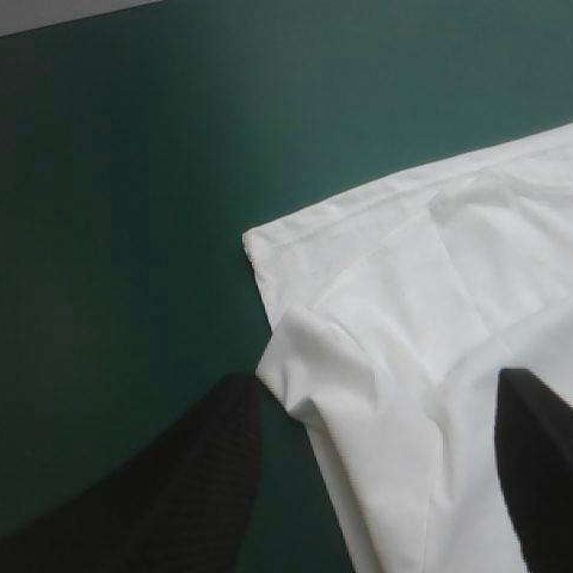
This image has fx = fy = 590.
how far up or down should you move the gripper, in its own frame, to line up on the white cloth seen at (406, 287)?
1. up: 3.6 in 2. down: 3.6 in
2
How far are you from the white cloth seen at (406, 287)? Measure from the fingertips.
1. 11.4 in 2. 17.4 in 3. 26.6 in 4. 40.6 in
1
